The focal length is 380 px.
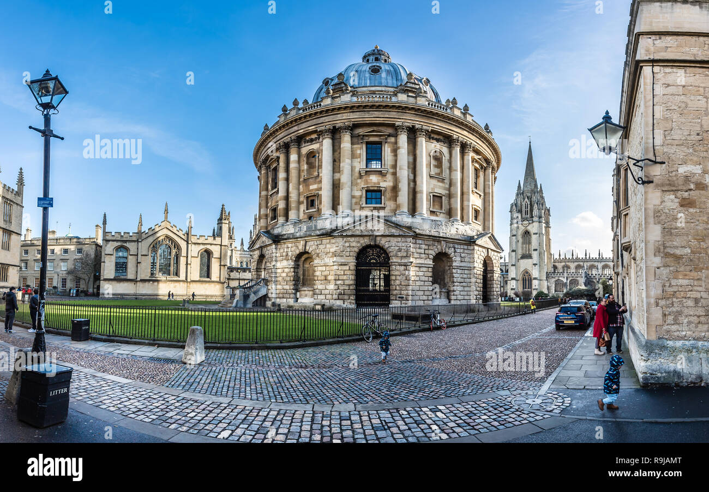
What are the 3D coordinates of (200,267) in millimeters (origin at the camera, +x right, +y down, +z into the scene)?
(-23550, 3221, 58312)

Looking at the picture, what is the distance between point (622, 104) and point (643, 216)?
589cm

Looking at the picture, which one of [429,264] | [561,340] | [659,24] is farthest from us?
[429,264]

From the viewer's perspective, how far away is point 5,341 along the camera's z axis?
13000 millimetres

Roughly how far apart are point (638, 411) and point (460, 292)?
73.2 feet

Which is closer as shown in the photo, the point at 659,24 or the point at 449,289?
the point at 659,24

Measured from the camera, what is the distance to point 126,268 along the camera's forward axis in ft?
181

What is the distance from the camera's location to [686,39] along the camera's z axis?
808cm

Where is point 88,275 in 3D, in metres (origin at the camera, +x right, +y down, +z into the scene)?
(-42.84, 4.78, 61.12)

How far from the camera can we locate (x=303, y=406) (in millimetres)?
6344

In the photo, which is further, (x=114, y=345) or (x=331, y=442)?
(x=114, y=345)

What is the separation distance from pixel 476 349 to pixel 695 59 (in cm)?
918

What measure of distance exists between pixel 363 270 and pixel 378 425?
2098cm

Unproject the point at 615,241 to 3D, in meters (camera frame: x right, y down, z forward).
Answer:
(17.07, -0.30, 24.86)

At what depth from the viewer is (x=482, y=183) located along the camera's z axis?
114ft

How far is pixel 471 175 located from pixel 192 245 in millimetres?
43553

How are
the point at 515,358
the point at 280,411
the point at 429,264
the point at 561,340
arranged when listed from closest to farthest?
the point at 280,411, the point at 515,358, the point at 561,340, the point at 429,264

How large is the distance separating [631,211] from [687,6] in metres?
4.86

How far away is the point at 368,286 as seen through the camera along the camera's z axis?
2647 cm

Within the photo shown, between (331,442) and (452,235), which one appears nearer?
(331,442)

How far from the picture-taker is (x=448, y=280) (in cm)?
2806

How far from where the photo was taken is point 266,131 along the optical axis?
34656mm

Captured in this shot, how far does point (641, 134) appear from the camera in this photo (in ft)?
27.9
